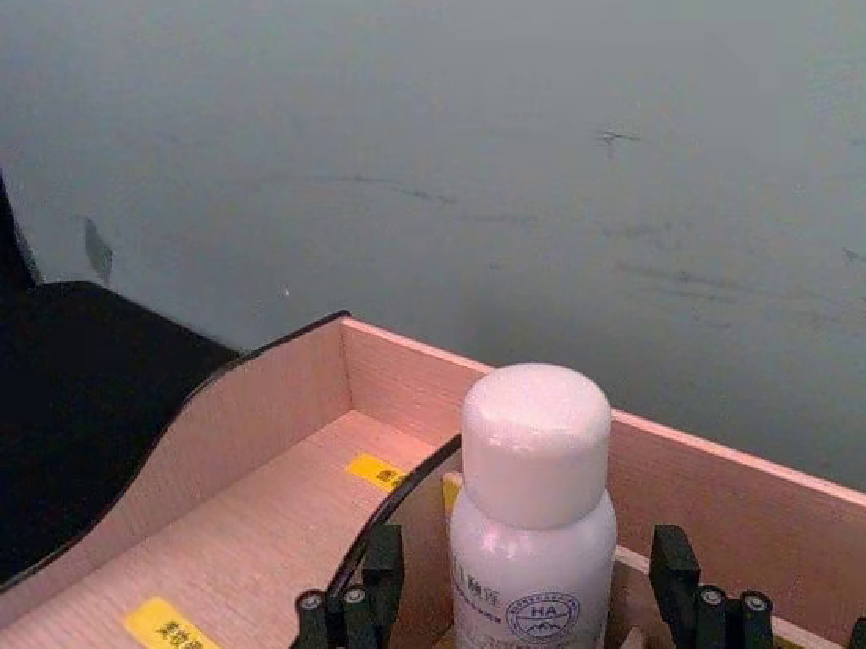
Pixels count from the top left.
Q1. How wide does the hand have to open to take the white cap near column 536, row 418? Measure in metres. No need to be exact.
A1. 0.03 metres

